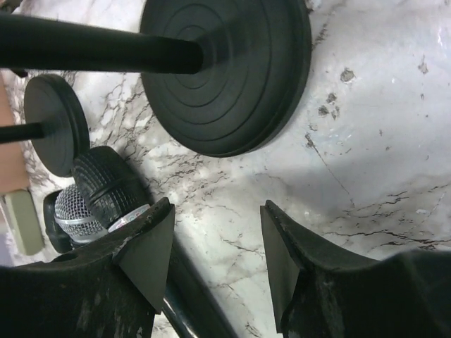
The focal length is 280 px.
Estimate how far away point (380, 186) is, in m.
0.13
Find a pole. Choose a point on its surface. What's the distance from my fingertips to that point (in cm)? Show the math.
Where the fingertips would meet: at (216, 207), depth: about 14.9 cm
Pole: at (33, 42), depth: about 8.3 cm
Forward = object depth - fingertip depth = 8.3 - 14.9 = -6.6 cm
Right of the fingertips: about -5.3 cm
Down from the fingertips: about -5.9 cm
Total distance = sqrt(forward^2 + right^2 + down^2) = sqrt((-6.6)^2 + (-5.3)^2 + (-5.9)^2) = 10.3 cm
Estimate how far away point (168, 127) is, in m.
0.18
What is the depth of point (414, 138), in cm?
11.7
